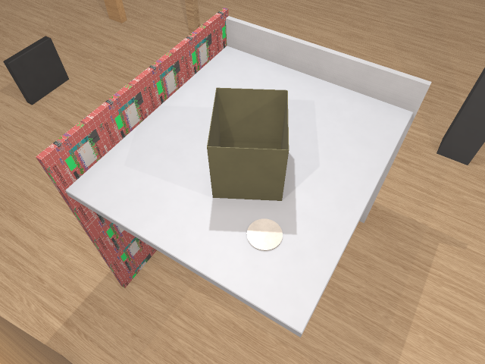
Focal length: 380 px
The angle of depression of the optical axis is 52°.
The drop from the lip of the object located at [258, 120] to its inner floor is 20.6 centimeters.
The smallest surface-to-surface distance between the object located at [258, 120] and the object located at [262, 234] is 6.3 centimeters.
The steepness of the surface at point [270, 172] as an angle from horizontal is 90°.
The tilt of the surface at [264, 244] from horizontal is 0°.
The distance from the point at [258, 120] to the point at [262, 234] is 34.0 centimeters.
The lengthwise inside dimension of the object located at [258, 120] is 21.4 centimeters.
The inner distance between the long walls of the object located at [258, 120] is 18.9 centimeters.
